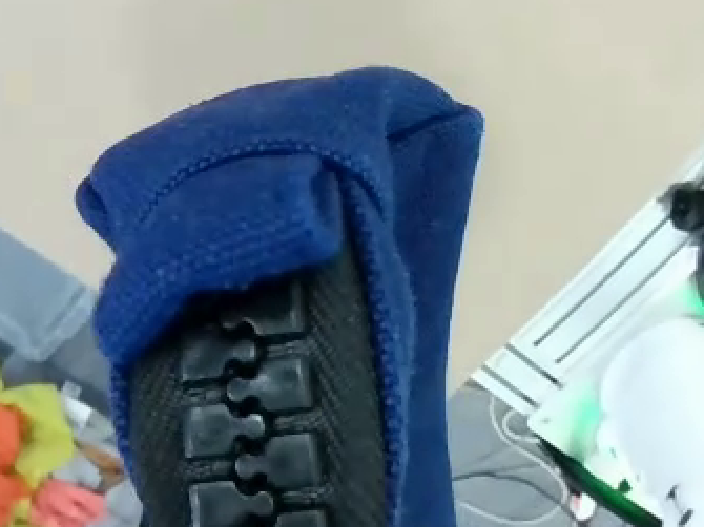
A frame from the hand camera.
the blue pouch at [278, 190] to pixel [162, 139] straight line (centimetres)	3.0
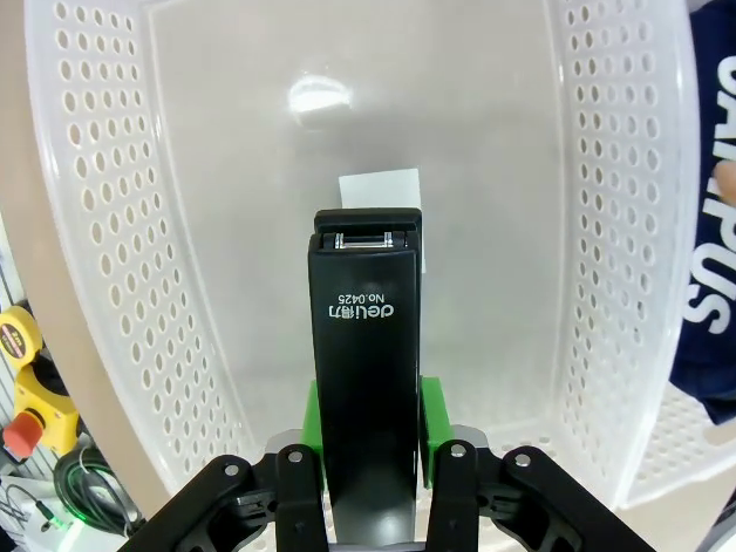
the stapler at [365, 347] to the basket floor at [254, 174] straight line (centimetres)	10.9
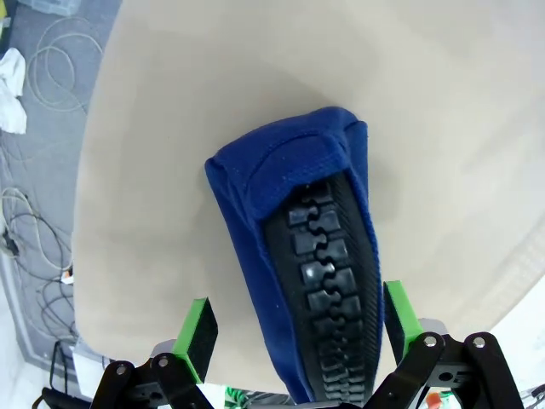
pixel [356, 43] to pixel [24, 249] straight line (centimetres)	172.6
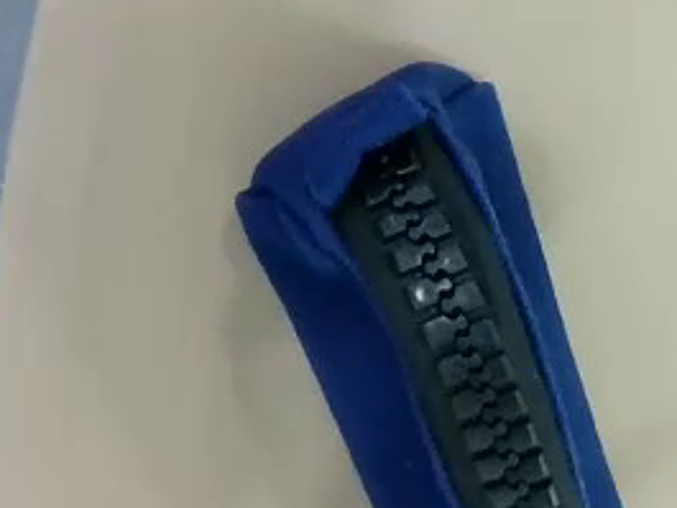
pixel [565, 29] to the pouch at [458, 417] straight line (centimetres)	12.6
